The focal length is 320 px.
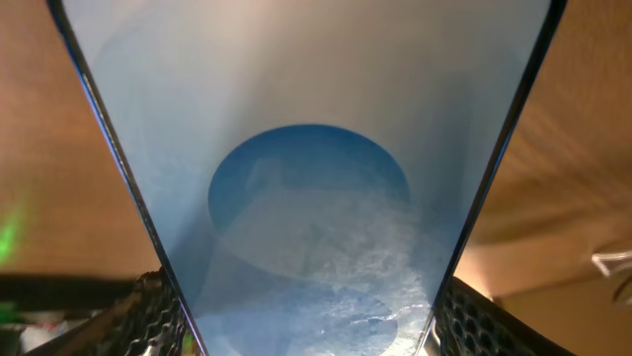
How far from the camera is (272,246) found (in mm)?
79

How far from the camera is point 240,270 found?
0.08 metres

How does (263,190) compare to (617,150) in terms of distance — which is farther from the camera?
(617,150)

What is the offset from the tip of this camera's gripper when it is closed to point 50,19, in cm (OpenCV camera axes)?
(-8.0, -8.2, 0.2)

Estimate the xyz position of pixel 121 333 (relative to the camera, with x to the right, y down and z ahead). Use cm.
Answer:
(-4.4, 3.5, 7.1)

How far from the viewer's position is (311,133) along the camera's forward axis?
0.07 metres

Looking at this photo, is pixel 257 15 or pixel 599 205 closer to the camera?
pixel 257 15

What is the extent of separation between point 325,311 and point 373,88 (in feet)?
0.21

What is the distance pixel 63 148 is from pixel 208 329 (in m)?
0.12

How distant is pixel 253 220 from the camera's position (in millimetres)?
75

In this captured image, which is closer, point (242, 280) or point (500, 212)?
point (242, 280)

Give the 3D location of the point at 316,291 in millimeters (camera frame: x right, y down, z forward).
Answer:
(0, 31, 87)

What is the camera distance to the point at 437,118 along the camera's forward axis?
2.50 inches

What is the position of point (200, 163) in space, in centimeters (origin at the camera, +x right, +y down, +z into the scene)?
(-2.4, -0.3, 6.7)

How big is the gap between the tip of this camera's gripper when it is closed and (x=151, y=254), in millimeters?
231

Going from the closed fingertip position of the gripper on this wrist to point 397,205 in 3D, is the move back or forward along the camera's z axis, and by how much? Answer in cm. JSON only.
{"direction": "back", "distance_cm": 2.1}

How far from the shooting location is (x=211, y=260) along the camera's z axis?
0.262ft

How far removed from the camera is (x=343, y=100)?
0.06m

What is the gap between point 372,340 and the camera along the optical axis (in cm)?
9.9

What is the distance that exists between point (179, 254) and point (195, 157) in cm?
2.8

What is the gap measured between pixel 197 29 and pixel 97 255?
0.915ft

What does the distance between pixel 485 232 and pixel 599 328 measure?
25.33 inches

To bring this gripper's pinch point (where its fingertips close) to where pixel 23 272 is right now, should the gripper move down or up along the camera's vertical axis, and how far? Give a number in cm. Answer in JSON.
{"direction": "down", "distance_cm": 4.8}

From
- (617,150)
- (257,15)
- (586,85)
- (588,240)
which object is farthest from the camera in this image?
(588,240)

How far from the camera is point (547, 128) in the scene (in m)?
0.18

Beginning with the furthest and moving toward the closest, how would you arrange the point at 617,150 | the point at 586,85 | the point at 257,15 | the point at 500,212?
the point at 500,212, the point at 617,150, the point at 586,85, the point at 257,15

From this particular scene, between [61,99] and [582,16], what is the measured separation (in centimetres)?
20.0
